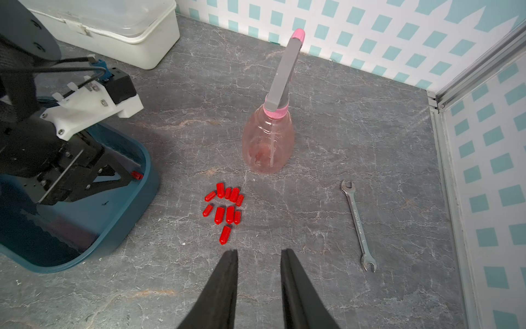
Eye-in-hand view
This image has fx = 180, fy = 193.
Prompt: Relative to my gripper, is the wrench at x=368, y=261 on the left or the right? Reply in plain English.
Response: right

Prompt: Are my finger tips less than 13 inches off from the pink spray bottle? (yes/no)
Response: Yes.

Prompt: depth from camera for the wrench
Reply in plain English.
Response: 11.2 inches or so.

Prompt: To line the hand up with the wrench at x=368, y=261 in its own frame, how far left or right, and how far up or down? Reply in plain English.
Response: Move the gripper 6.6 inches to the right and 6.7 inches down.

